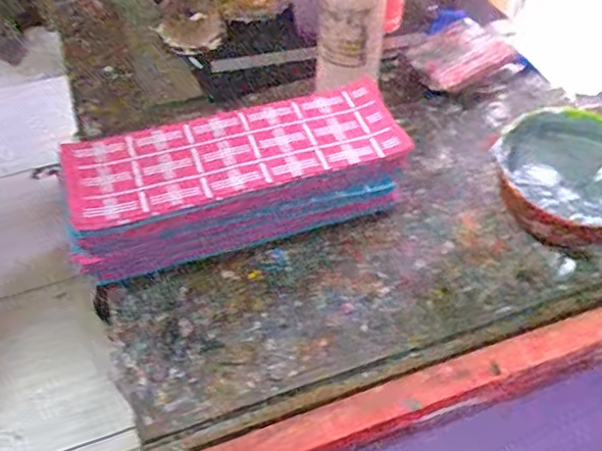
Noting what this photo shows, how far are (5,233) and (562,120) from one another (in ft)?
1.996

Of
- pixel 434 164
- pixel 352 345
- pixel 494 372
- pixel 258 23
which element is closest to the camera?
pixel 494 372

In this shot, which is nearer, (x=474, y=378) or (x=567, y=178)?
(x=474, y=378)

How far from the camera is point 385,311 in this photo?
61.5 centimetres

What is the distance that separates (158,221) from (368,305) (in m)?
0.234

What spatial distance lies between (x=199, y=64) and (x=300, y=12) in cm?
19.0

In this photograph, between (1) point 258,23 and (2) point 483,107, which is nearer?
(2) point 483,107

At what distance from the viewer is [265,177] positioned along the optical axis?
631mm

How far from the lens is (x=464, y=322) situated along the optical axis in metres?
0.614

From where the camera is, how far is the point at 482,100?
2.646 feet

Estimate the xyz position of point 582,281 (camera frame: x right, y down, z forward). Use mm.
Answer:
(302, 60, 638)

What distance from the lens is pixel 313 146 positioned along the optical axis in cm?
65.2

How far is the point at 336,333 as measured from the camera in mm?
598

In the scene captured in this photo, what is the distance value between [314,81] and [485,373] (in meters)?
0.441

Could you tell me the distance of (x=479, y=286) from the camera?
2.102 ft

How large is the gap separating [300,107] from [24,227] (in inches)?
12.27

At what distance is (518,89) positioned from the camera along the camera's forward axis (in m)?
0.823

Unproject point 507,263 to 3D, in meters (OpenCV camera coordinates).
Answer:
(0.228, 0.042, 0.654)

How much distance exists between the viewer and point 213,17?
0.934 metres

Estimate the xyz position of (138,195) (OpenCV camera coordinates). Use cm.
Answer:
(-16.5, -3.1, 60.3)

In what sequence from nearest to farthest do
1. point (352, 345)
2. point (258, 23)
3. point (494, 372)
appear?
point (494, 372) → point (352, 345) → point (258, 23)

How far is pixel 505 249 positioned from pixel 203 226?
0.335m

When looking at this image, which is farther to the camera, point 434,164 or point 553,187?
point 434,164
